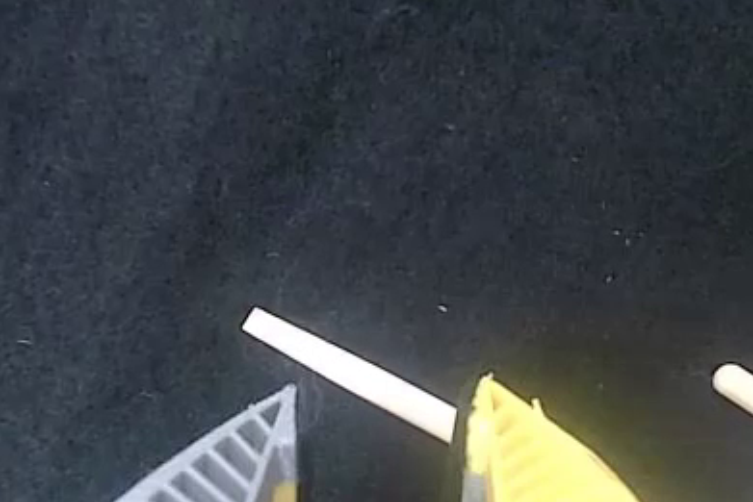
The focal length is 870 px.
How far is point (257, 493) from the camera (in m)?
0.106
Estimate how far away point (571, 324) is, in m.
0.152
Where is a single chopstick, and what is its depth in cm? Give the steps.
Location: (324, 356)
Edges: (245, 318), (454, 426)
Apparent size = sqrt((454 - 245)**2 + (426 - 318)**2) = 235 px
Physical size ~ 4.0 cm
Depth = focal length * physical size / apparent size = 870 * 4.0 / 235 = 14.8 cm
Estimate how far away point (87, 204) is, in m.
0.148
